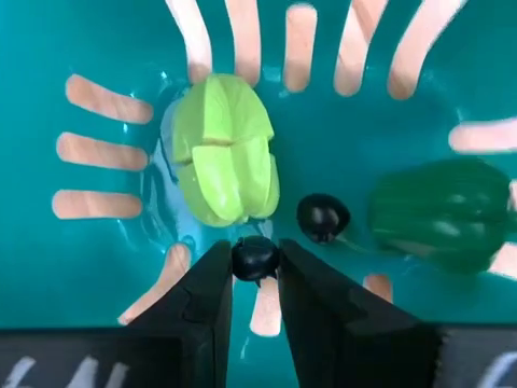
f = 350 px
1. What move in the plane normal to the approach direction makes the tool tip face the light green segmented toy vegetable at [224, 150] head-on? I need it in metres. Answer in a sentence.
The lateral and vertical move bringing the gripper in line with the light green segmented toy vegetable at [224, 150] is 0.011 m to the left and 0.022 m up.
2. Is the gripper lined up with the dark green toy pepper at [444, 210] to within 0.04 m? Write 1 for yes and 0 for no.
0
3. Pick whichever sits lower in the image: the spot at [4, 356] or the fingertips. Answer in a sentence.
In the image, the spot at [4, 356] appears lower than the fingertips.
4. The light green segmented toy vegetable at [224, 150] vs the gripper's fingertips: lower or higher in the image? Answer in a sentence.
In the image, the light green segmented toy vegetable at [224, 150] appears higher than the gripper's fingertips.
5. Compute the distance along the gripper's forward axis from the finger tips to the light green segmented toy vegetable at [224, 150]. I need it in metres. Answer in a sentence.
In the pointing direction, the distance still to close between the jaws and the light green segmented toy vegetable at [224, 150] is 0.045 m.
